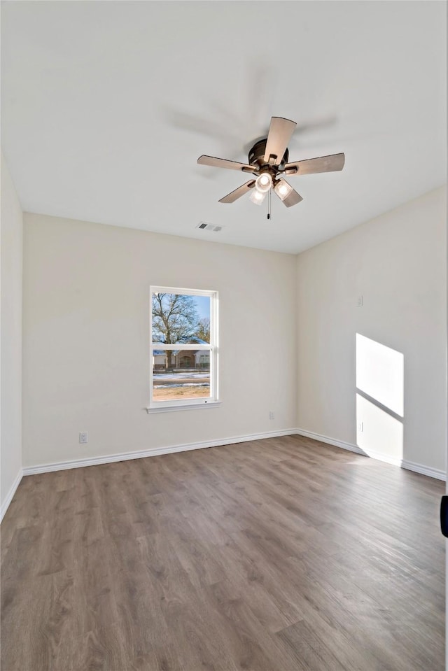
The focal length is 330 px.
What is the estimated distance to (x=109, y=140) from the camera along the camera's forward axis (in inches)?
96.0

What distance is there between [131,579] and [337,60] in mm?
3091

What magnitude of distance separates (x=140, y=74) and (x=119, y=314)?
2548mm

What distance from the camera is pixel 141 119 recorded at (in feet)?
7.32

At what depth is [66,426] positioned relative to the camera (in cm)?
363

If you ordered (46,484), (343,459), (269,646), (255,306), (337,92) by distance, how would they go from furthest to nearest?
(255,306)
(343,459)
(46,484)
(337,92)
(269,646)

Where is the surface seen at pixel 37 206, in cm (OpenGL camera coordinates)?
(-195, 135, -346)

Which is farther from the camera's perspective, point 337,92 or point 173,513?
point 173,513

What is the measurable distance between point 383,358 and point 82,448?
3.57m

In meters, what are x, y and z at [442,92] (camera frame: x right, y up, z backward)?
(1.32, 1.48, -2.01)

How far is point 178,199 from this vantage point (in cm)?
335

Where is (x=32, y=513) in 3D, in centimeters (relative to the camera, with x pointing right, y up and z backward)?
(-151, -141, -261)

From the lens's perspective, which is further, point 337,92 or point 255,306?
point 255,306

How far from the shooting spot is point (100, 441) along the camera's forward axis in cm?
379

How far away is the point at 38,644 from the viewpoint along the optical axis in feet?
4.72

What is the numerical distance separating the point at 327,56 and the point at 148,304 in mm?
3011

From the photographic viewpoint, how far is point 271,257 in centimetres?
505

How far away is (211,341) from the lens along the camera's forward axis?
4.64 m

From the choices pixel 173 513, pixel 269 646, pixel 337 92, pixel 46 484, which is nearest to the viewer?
pixel 269 646

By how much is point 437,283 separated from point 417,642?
2937 mm

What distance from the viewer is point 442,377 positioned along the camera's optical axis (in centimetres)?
322

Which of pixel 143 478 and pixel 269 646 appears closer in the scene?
pixel 269 646

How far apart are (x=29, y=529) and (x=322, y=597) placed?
2018 millimetres
